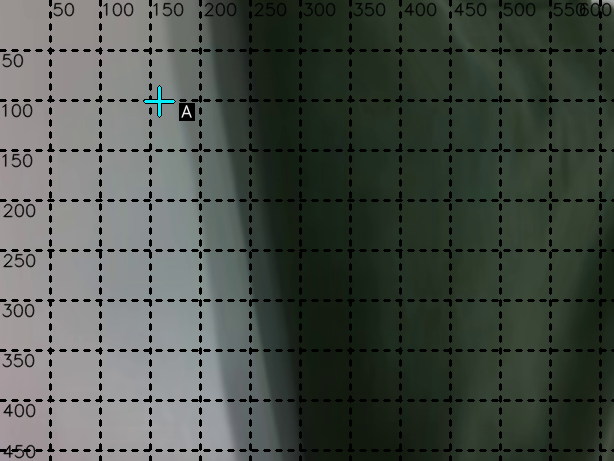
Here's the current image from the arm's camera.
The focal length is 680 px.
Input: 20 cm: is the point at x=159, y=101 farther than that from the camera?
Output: no
